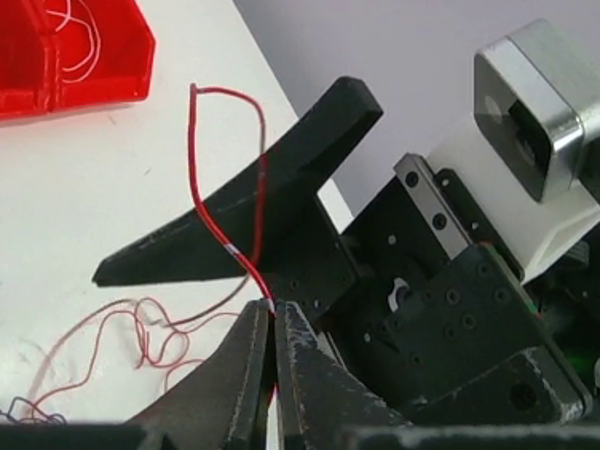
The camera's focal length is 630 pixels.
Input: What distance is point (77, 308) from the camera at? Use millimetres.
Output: Approximately 578 millimetres.
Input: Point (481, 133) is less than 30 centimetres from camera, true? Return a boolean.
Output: True
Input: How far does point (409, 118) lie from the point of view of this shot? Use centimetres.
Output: Approximately 85.9 centimetres.
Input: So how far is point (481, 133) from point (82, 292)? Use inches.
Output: Approximately 18.4 inches.
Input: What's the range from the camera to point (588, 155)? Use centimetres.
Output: Approximately 18.9 centimetres.
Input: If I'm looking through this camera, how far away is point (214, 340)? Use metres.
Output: Approximately 0.667 metres.
